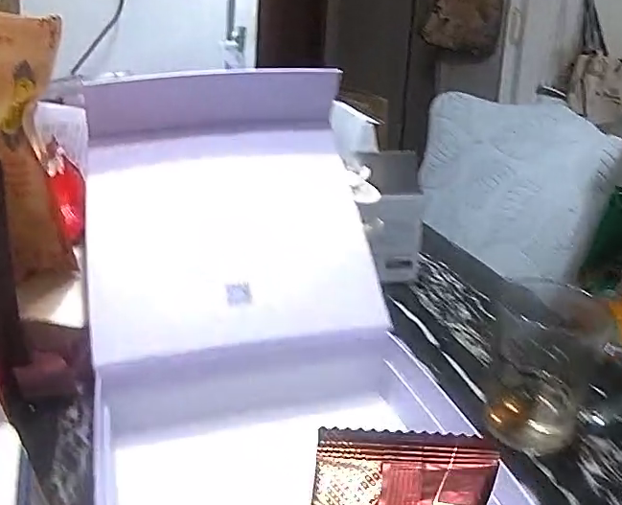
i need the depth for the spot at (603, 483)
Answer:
~358 millimetres
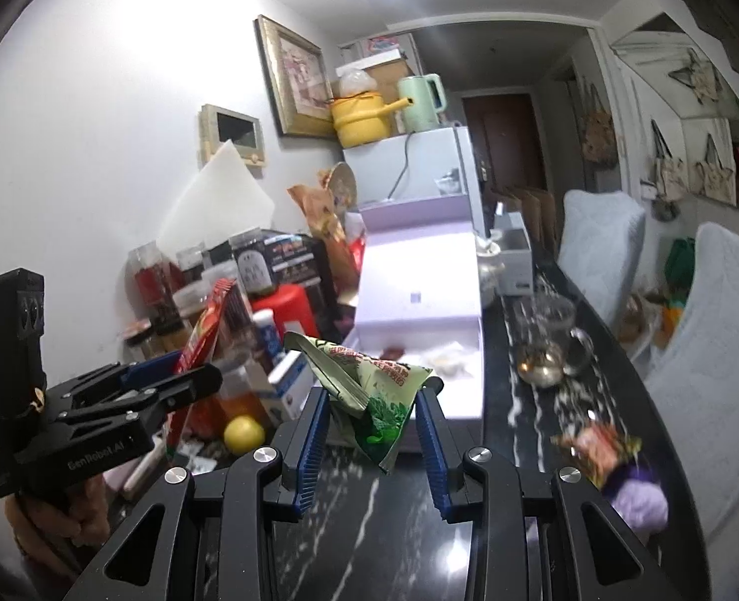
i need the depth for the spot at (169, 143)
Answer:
~476 millimetres
